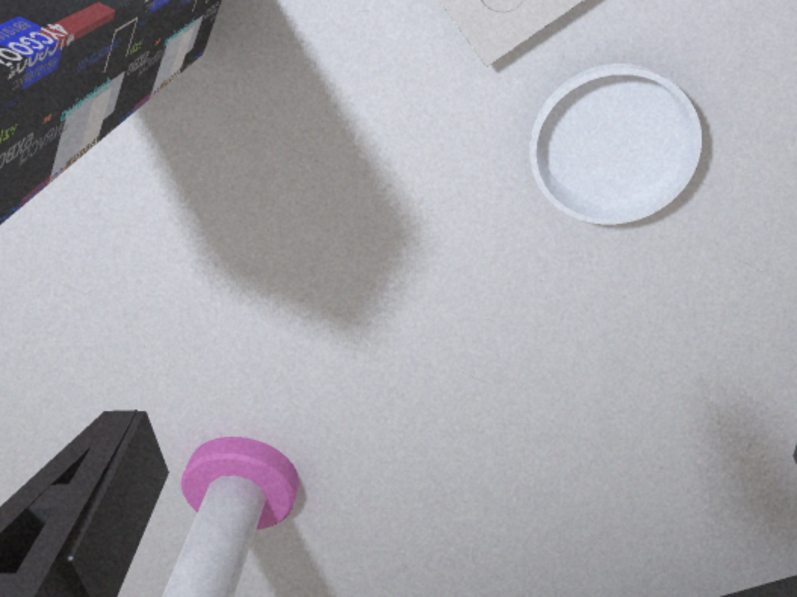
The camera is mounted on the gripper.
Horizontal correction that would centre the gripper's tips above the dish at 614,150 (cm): 11.3
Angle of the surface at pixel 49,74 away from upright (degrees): 0
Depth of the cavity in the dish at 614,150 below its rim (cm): 1.7
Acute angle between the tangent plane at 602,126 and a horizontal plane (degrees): 0
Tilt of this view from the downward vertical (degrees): 37
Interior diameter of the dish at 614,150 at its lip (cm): 8.7
